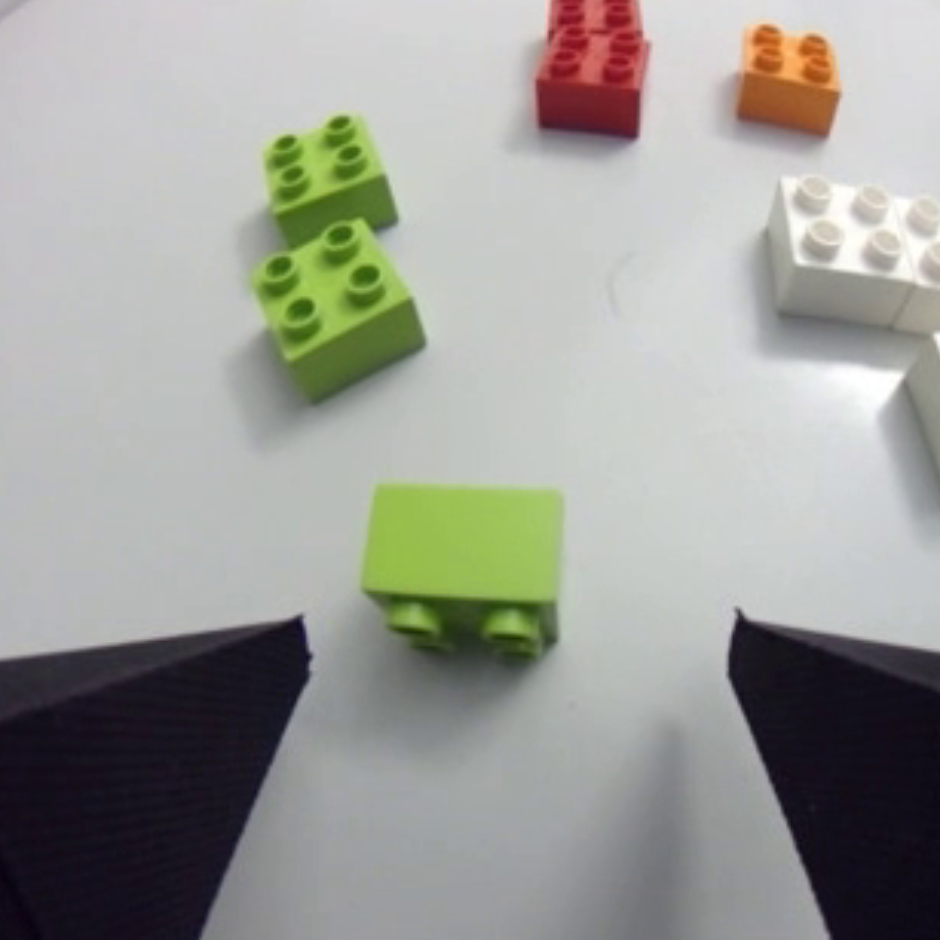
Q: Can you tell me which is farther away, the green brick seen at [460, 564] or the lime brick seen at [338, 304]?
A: the lime brick
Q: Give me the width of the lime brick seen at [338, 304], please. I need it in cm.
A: approximately 3.0 cm
